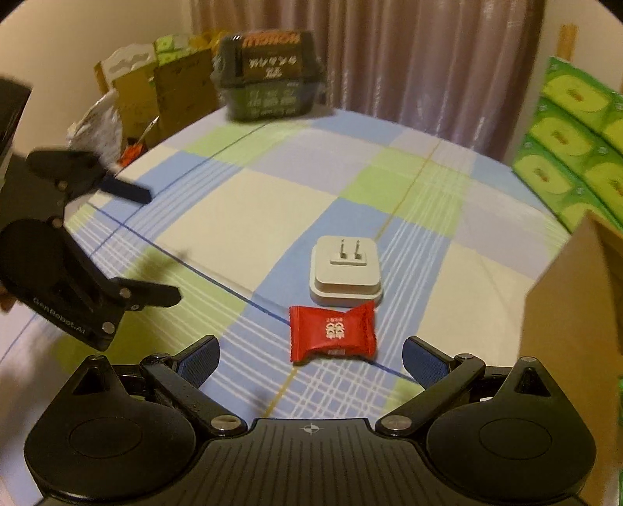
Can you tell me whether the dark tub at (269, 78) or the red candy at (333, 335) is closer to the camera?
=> The red candy
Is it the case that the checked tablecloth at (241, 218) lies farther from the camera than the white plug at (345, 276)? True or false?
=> True
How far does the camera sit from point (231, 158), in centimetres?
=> 40.7 cm
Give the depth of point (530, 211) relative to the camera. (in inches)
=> 13.7 in
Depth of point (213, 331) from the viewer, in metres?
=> 0.235 m
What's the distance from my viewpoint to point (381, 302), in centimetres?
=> 25.4 cm
